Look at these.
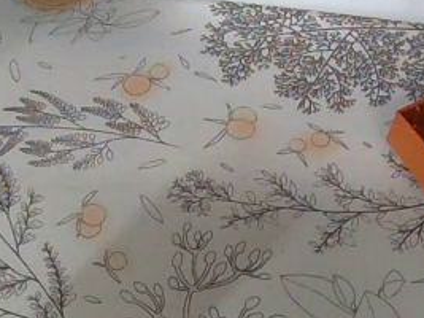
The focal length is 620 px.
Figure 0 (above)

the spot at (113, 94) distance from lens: 256 millimetres
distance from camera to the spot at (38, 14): 279 millimetres
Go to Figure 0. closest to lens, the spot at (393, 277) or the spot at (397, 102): The spot at (393, 277)
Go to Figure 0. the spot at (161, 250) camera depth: 223 millimetres
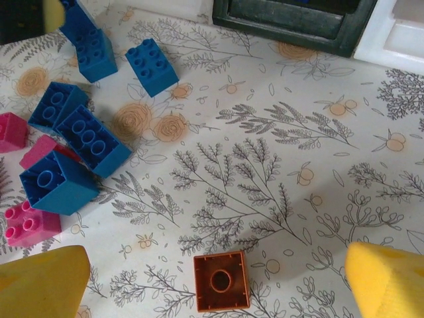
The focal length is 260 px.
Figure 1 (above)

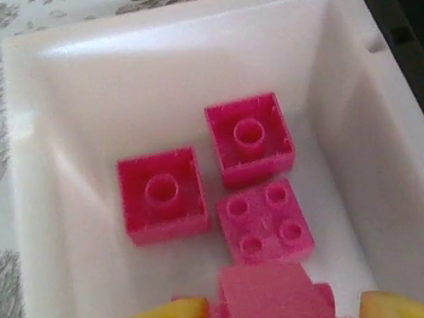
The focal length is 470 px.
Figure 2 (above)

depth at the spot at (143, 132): 204 millimetres
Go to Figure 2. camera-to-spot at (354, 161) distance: 179 millimetres
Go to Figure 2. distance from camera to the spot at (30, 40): 157 millimetres
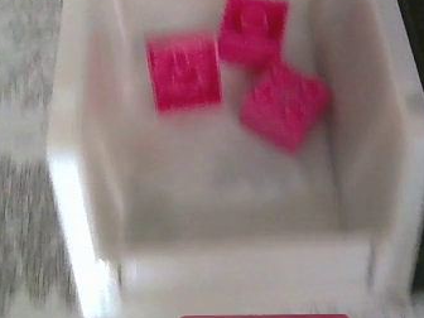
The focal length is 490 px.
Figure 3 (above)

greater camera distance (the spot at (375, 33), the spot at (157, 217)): The spot at (157, 217)
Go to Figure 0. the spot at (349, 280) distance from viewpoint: 216 millimetres
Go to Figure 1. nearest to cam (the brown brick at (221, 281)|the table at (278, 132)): The brown brick
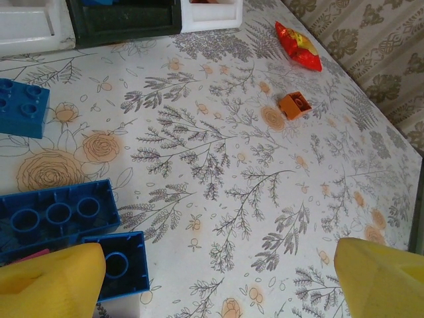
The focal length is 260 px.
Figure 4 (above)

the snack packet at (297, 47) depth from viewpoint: 449 millimetres
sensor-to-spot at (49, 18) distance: 188 millimetres
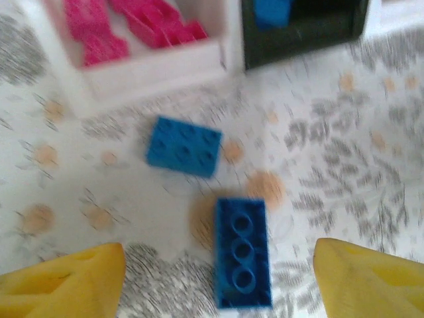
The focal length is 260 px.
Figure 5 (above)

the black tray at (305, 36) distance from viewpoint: 210 millimetres
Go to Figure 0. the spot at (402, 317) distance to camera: 210 millimetres
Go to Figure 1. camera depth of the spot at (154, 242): 196 millimetres
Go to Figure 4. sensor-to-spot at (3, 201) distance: 138 millimetres
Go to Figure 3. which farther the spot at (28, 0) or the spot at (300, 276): The spot at (28, 0)
